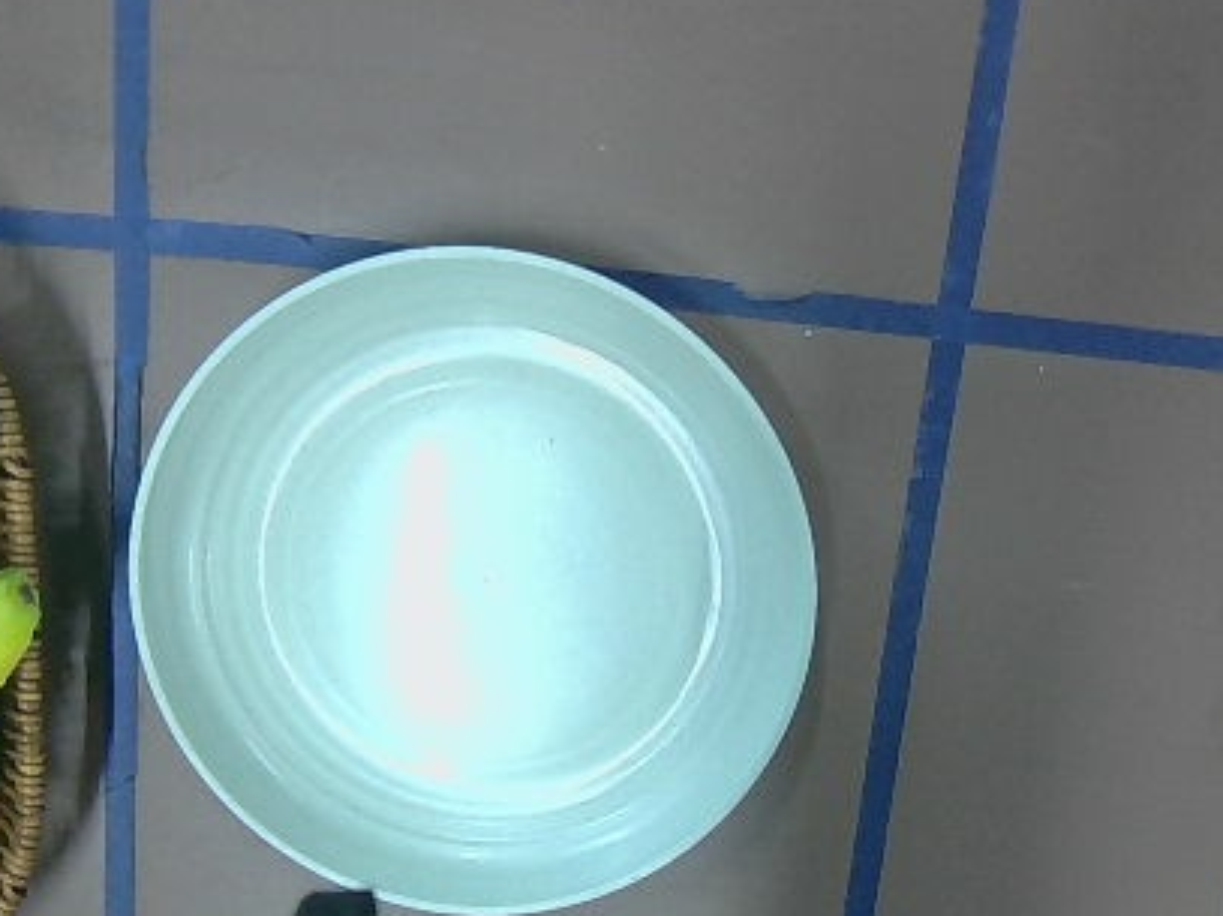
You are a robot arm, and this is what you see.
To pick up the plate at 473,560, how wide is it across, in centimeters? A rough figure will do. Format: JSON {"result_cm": 20}
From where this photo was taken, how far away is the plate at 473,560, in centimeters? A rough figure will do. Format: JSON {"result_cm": 42}
